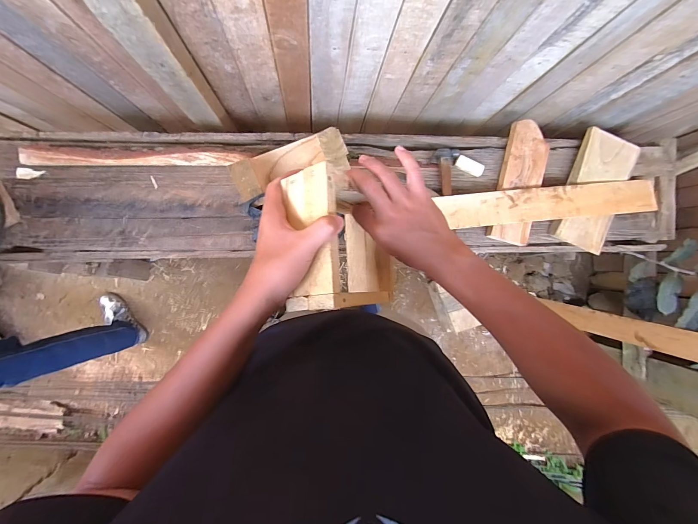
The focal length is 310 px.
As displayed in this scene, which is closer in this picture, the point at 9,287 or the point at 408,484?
the point at 408,484

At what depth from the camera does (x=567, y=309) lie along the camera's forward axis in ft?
4.456

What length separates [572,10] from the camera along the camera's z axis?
1.907ft

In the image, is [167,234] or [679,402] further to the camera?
[679,402]

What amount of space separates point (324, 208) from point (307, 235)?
0.121 ft

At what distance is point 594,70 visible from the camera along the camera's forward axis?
0.762 meters

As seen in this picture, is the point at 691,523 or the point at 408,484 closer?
the point at 691,523

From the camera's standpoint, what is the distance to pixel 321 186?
324mm

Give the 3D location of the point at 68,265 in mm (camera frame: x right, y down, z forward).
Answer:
(-923, 12, 1026)

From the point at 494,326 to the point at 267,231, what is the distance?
273mm

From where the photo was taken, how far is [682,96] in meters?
0.872

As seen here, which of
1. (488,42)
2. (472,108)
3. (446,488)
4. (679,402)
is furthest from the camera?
(679,402)

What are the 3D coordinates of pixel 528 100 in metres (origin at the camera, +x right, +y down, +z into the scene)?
(0.519, -0.467, 0.903)

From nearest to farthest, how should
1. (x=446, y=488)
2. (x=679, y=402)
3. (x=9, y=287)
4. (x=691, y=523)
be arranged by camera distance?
(x=691, y=523), (x=446, y=488), (x=679, y=402), (x=9, y=287)

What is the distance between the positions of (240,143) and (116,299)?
3.544ft

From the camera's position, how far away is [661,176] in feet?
3.087

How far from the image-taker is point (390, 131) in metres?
1.053

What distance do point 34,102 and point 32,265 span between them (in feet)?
1.583

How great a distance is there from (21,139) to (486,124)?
4.387 feet

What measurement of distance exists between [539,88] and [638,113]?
0.382 meters

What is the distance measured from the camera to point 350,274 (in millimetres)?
457

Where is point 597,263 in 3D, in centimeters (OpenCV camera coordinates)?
(121.0, 0.9, 151.7)

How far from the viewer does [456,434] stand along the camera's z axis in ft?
1.059
